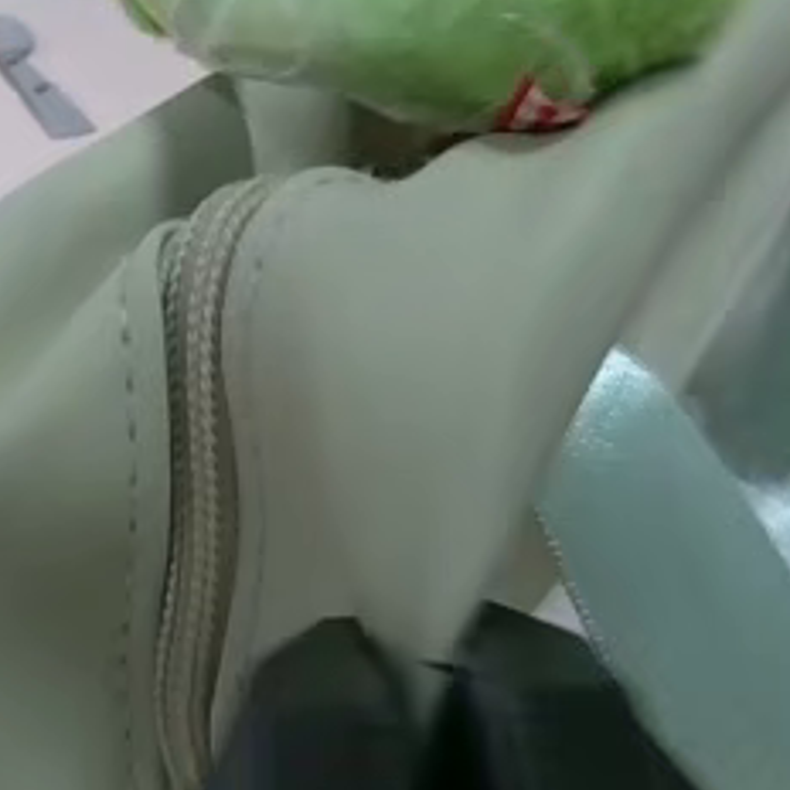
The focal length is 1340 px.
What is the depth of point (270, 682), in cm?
8.5
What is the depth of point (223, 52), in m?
0.131
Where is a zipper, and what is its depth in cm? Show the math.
Location: (195, 274)
Edges: (163, 755), (224, 190)
Span in pixels = sqrt((224 - 163)^2 + (755 - 190)^2) = 568 px
True span: about 4.9 cm
Distance from the camera = focal length * true span / span in pixels = 1340 * 4.9 / 568 = 11.6 cm
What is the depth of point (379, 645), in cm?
9.6
